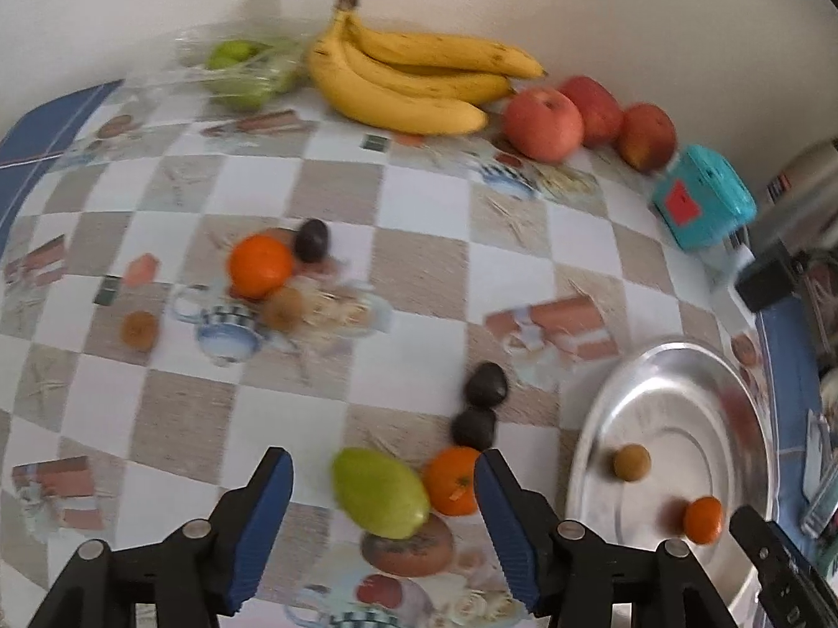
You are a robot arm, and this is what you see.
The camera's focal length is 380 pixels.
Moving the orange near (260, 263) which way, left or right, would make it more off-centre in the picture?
Left
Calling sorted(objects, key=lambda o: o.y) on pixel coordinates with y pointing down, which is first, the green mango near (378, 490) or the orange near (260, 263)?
The orange
